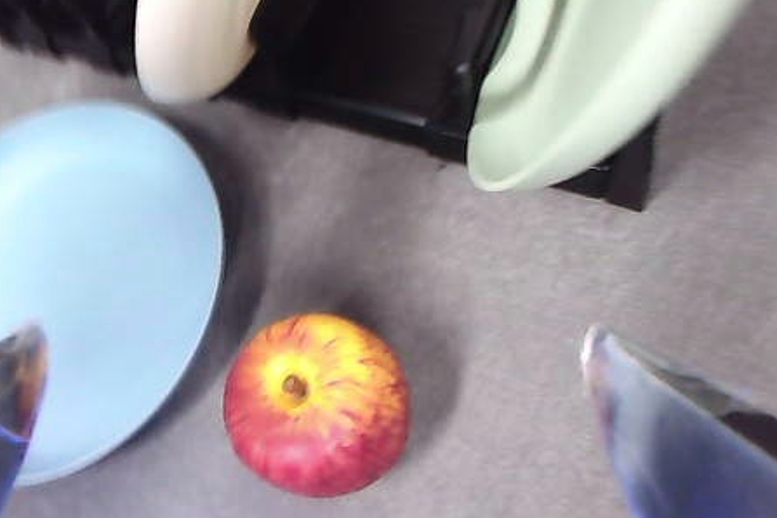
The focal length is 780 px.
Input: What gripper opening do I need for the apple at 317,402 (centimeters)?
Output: Approx. 7.2 cm.
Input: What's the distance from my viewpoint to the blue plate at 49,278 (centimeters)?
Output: Approx. 42.5 cm.
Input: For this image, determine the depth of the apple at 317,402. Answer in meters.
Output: Approx. 0.294 m.
